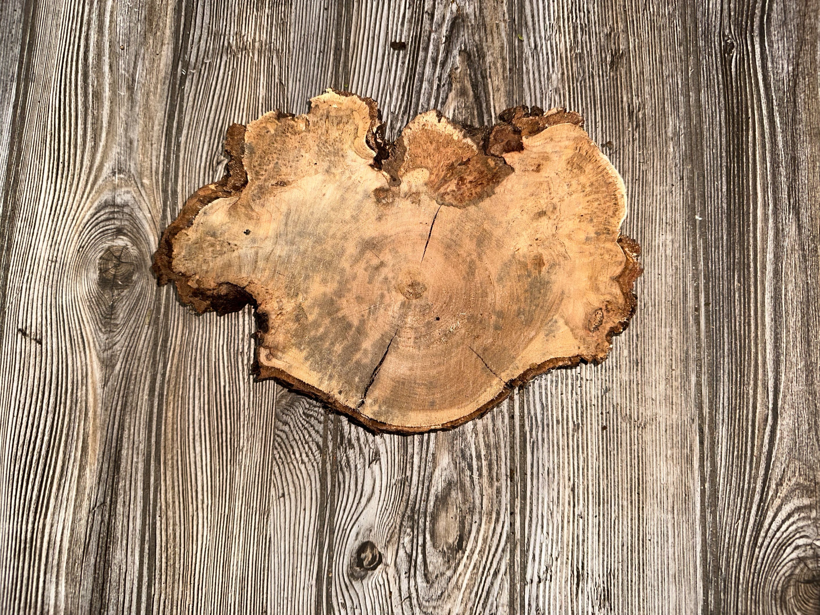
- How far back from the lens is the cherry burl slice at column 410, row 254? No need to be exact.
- 50cm.
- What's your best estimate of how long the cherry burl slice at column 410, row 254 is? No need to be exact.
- 37cm.
